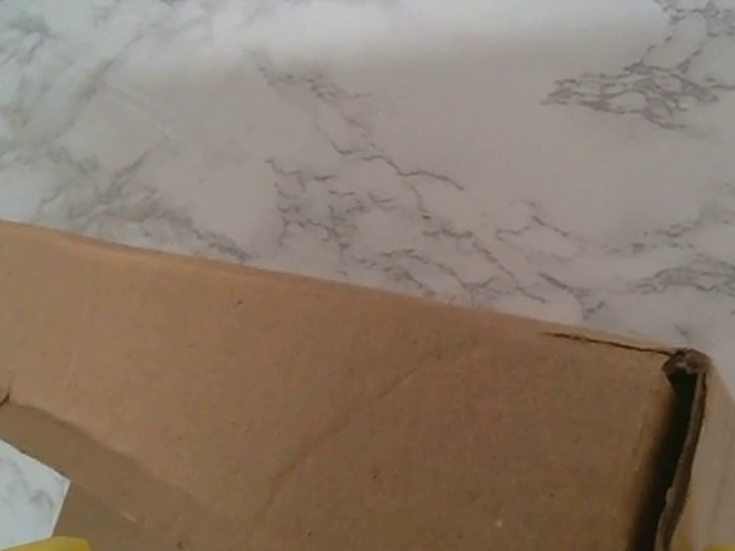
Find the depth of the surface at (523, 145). 296 mm.
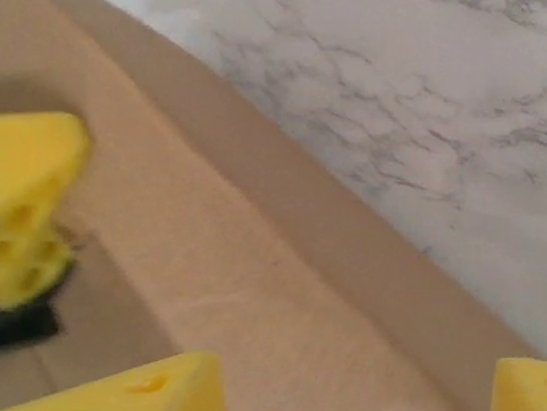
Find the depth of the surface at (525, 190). 283 mm.
